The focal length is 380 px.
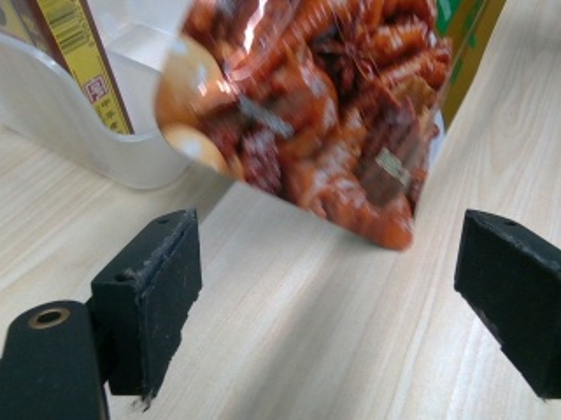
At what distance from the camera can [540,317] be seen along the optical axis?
0.207ft

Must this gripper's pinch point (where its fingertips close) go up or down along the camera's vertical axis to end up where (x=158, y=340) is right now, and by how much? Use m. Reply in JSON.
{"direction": "down", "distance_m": 0.018}

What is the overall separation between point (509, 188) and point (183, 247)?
0.731 feet

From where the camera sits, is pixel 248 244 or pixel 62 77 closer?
pixel 62 77

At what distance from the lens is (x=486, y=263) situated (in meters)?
0.076

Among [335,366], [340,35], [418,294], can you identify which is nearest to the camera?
[340,35]

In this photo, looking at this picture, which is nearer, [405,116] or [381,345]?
[405,116]

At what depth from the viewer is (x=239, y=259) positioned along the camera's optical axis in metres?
0.198

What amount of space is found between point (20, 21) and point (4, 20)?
0.42 inches

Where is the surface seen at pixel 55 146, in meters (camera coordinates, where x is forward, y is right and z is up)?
(0.221, -0.128, 0.036)

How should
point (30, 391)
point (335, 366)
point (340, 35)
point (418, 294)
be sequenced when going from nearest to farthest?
point (30, 391) < point (340, 35) < point (335, 366) < point (418, 294)

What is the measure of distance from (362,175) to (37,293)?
0.526ft

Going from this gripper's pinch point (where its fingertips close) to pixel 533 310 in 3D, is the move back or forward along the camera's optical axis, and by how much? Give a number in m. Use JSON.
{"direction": "back", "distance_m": 0.048}

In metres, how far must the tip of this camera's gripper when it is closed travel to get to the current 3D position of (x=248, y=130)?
0.050

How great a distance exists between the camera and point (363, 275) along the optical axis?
0.643 ft

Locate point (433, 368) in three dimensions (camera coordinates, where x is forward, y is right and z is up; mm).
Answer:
(171, 71, -73)

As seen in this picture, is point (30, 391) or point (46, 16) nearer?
point (30, 391)

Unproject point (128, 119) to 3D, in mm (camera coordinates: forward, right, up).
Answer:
(207, -81, 48)

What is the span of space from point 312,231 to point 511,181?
0.137 m

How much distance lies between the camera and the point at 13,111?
207 mm

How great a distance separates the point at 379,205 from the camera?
0.571 feet

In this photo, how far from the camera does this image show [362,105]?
0.479ft

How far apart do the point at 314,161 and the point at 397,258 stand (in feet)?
0.280

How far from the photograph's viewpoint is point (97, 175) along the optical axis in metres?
0.224

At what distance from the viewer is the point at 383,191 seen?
0.554 ft

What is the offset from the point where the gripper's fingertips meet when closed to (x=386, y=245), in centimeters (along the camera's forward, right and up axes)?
(8.9, 4.3, -1.2)
